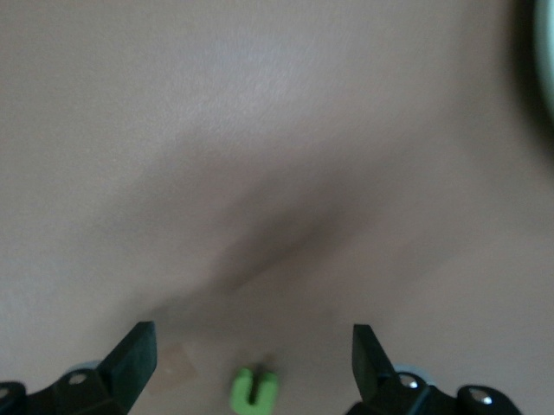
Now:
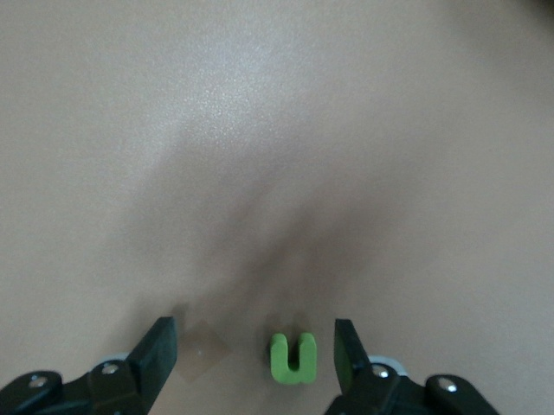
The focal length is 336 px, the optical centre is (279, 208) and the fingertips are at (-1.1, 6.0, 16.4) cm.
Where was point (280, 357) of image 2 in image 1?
[242, 391]
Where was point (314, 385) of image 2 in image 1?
out of view
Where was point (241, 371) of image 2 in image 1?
[204, 394]
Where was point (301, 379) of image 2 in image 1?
[258, 413]
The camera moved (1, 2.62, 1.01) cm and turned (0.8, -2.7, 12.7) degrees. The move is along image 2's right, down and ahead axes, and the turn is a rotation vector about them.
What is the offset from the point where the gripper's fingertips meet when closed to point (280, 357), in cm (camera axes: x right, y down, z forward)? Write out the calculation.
Match in image 1: (242, 391)
Lens distortion: small
Without the rotation = (242, 391) rotated by (-0.8, 2.7, -12.7) degrees = (299, 399)
Disparity in y = 399 - 357 = 42 px
Pixels from centre = 399 - 208 = 191 px
Depth = (focal length × move down - pixels from centre × move ahead) / disparity = (336 × 2.62 - 191 × 1.01) / 42 = (880.32 - 192.91) / 42 = 687.41 / 42 = 16.4 cm
Right of the camera = (x - centre x) × depth / focal length = (280 - 279) × 16.4 / 336 = 0.0 cm
Down from the camera = (y - centre y) × depth / focal length = (357 - 208) × 16.4 / 336 = 7.3 cm
From the fingertips = (right, down, depth) - fingertips = (0.0, 7.3, 16.4) - (-1.1, 6.0, 16.4) = (1.1, 1.3, 0.0) cm
Between the fingers? maybe
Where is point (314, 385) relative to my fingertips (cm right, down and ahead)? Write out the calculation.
Match in image 1: out of view, so can't triangulate
Depth by eye ≈ 17.6 cm
Right of the camera = (x - centre x) × depth / focal length = (314 - 279) × 17.6 / 336 = 1.8 cm
Down from the camera = (y - centre y) × depth / focal length = (385 - 208) × 17.6 / 336 = 9.3 cm
From the fingertips = (right, down, depth) - fingertips = (1.8, 9.3, 17.6) - (-1.1, 6.0, 16.4) = (2.9, 3.3, 1.2) cm
Between the fingers? no
